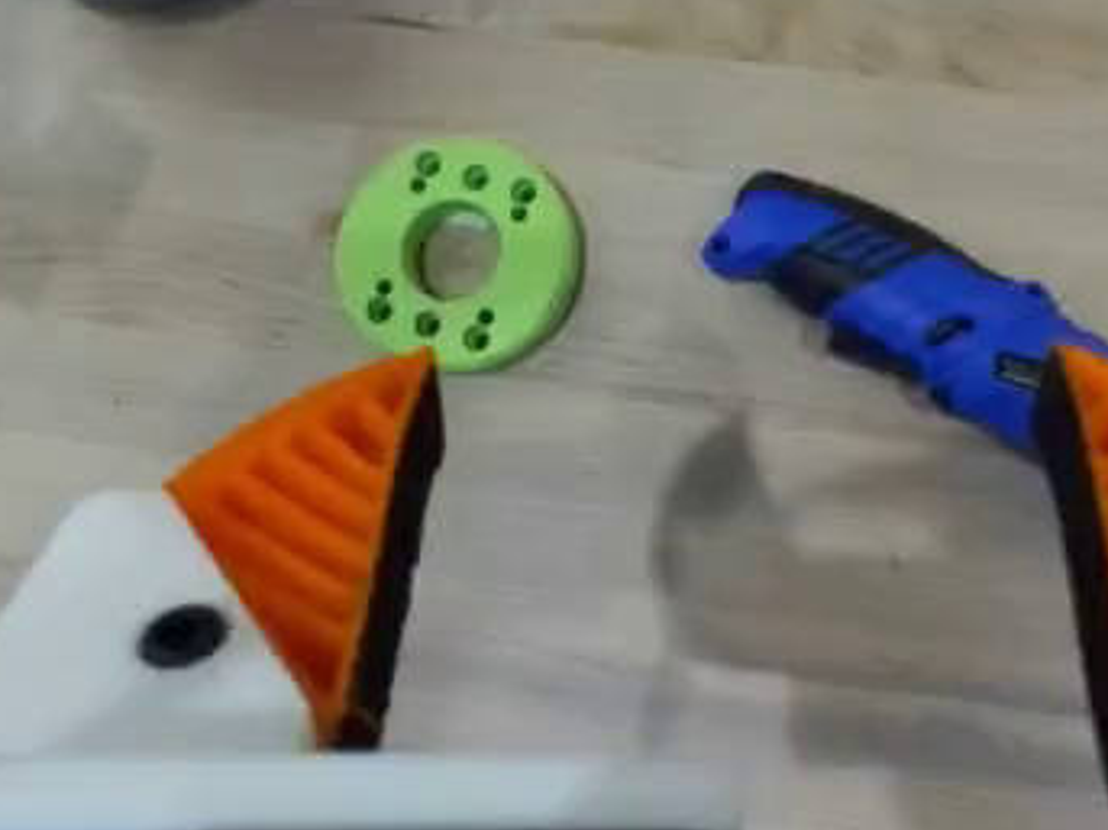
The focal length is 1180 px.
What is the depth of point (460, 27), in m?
0.472
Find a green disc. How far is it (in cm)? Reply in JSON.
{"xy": [457, 176], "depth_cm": 44.0}
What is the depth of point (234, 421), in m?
0.455
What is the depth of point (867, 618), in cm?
42.6
